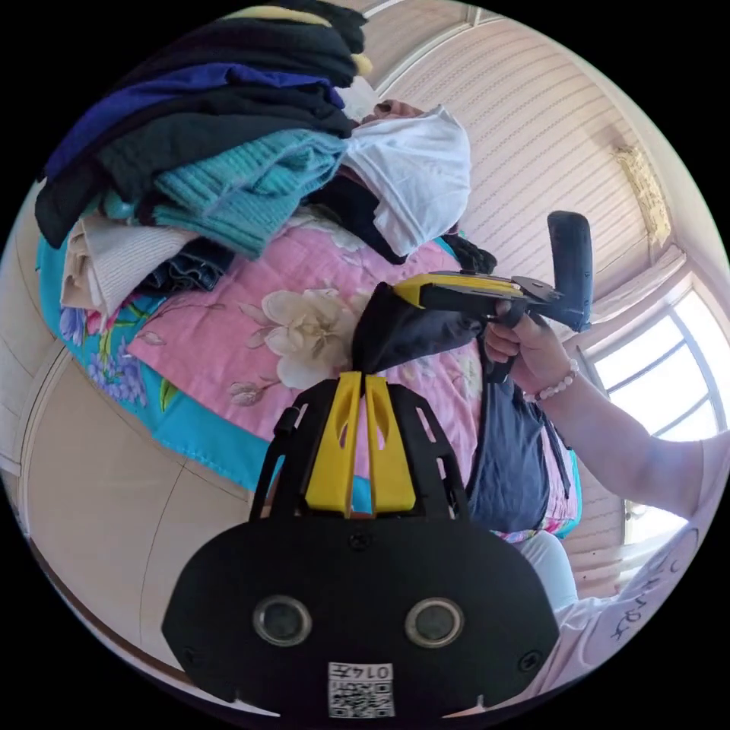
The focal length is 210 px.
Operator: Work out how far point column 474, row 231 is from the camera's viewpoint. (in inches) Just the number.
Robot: 61.9
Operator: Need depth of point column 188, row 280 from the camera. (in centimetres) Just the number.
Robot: 14.3
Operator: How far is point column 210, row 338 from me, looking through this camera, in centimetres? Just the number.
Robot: 15.8
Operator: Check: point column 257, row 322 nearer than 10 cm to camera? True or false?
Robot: false
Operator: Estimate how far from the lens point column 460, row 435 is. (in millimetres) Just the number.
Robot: 304
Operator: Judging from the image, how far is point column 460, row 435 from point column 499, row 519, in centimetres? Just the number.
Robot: 24.3
